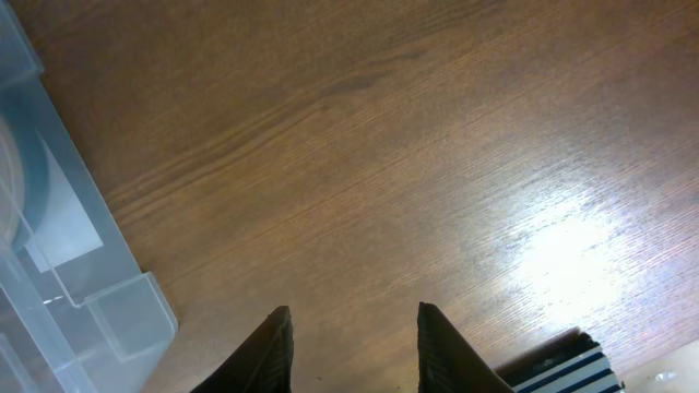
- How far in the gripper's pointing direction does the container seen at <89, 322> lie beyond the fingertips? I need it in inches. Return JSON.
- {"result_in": 7.6}
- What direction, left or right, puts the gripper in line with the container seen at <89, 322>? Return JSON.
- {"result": "left"}
